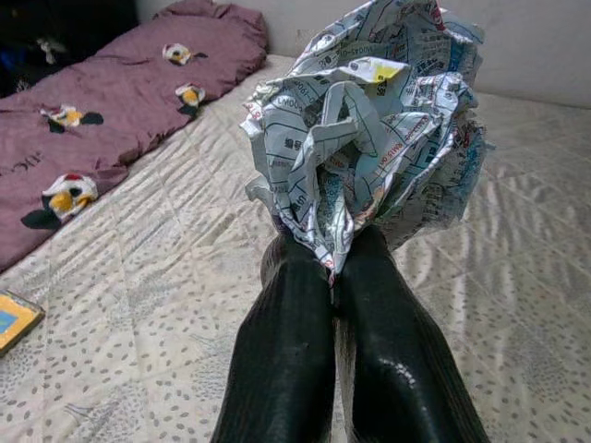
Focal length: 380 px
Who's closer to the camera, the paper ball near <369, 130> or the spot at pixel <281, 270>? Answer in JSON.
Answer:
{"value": "spot at pixel <281, 270>"}
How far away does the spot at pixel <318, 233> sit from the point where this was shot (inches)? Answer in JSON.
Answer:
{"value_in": 3.2}
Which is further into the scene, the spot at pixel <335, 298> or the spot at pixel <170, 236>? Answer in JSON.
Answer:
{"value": "spot at pixel <170, 236>"}
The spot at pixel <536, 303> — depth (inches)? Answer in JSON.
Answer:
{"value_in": 21.8}
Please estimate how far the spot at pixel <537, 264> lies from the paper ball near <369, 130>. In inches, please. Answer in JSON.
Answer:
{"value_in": 25.8}
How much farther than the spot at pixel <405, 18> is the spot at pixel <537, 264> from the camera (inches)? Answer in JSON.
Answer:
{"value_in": 20.2}
